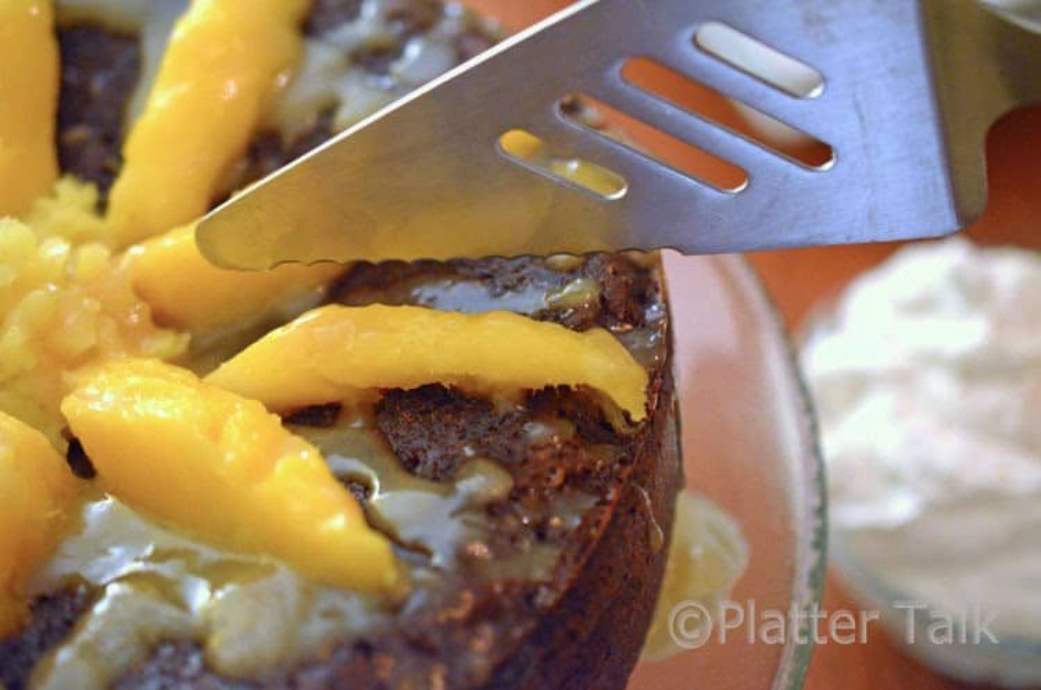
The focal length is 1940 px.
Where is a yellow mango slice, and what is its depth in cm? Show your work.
Location: (428, 358)
Opposite edges: (219, 367), (644, 371)
Size in the image = √((644 − 219)² + (371 − 367)²) = 425 px
Actual size ≈ 8.3 cm
Depth = focal length × actual size ÷ size in the image = 1940 × 8.3 ÷ 425 = 37.9 cm
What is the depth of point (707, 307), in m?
0.514
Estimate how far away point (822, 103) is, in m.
0.356
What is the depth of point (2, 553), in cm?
36.1
